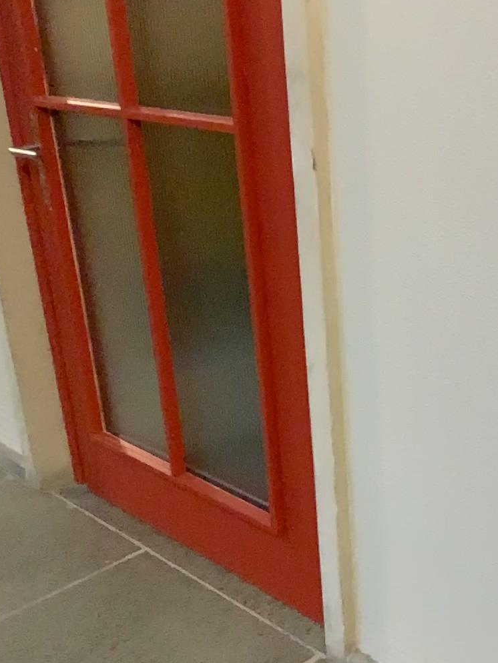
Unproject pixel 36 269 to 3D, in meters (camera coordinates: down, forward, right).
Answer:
(-0.16, 2.90, -0.56)

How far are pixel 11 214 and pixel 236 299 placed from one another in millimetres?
922

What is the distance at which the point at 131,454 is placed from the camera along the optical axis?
9.38 ft

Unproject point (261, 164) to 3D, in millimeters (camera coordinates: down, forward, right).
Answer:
(-313, 2049, 25)

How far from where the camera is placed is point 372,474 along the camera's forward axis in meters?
1.97

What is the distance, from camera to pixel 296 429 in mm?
2210

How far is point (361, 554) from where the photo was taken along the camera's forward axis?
6.73 ft

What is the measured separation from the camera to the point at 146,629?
2427 millimetres

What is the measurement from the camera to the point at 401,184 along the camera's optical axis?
1.71 metres

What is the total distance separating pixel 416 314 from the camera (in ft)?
5.79

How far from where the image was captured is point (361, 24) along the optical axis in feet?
5.54

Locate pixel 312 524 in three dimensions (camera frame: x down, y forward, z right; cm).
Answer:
(41, 223, 13)

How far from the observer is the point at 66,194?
9.45ft
